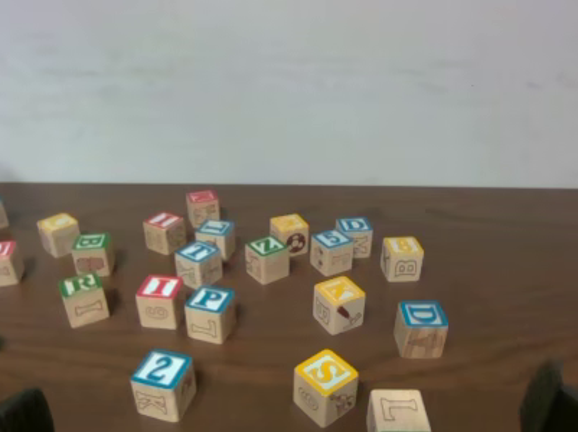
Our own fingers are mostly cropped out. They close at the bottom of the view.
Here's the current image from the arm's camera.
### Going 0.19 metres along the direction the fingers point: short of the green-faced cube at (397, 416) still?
No.

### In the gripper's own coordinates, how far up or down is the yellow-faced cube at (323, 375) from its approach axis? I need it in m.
It's 0.110 metres down in the gripper's frame.

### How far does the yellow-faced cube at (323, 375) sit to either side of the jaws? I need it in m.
Best guess: 0.024 metres right.

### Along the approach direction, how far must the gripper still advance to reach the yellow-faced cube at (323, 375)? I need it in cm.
About 15.5 centimetres, forward only.

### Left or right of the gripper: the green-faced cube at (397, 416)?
Right, as far as I can tell.

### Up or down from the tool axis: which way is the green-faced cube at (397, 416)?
It's down in the gripper's frame.

